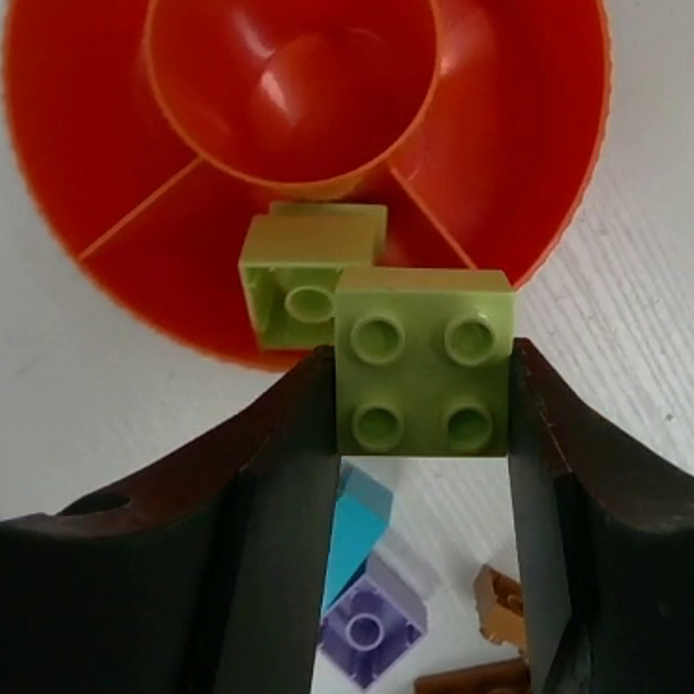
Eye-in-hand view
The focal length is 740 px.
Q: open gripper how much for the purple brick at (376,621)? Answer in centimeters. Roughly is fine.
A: Somewhere near 4 centimeters.
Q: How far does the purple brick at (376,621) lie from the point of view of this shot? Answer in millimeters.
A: The camera is 259 millimeters from the purple brick at (376,621).
